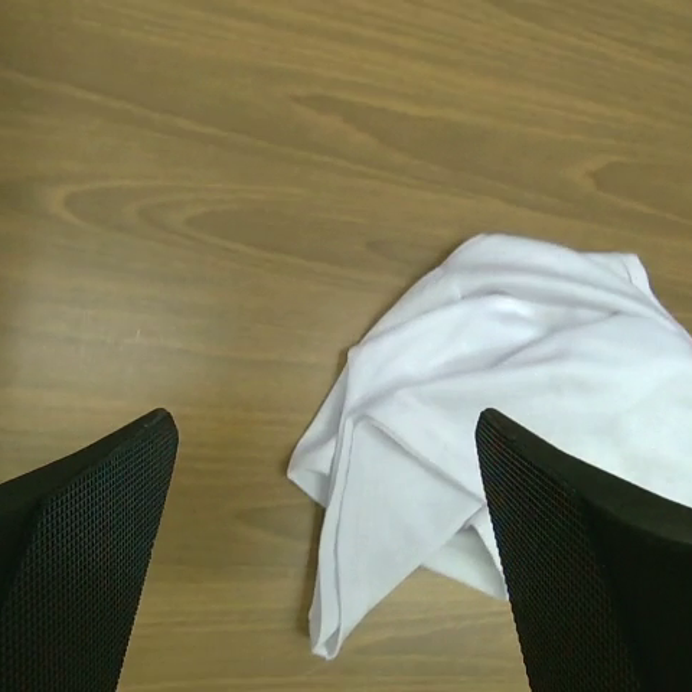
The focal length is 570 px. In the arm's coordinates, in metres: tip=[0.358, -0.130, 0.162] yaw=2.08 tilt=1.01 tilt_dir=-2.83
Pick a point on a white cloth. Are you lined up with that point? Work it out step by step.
White cloth: at (549, 335)
Where the gripper would land, going straight down: (251, 418)
Error right in the image: about 0.149 m
Error up in the image: about 0.043 m
Image right, in the arm's axes = (cos(yaw), sin(yaw)) = (cos(2.08), sin(2.08)) = (-0.487, 0.873)
Image up, in the arm's axes = (-sin(yaw), cos(yaw)) = (-0.873, -0.487)
Move = error right * image right + error up * image up = 0.149 * (-0.487, 0.873) + 0.043 * (-0.873, -0.487) = (-0.110, 0.109) m
New position = tip + move = (0.358, -0.130) + (-0.110, 0.109) = (0.248, -0.021) m
Length of the move = sqrt((-0.110)^2 + 0.109^2) = 0.155 m
Lined up (within 0.02 m)? 0.155 >= 0.02, so no
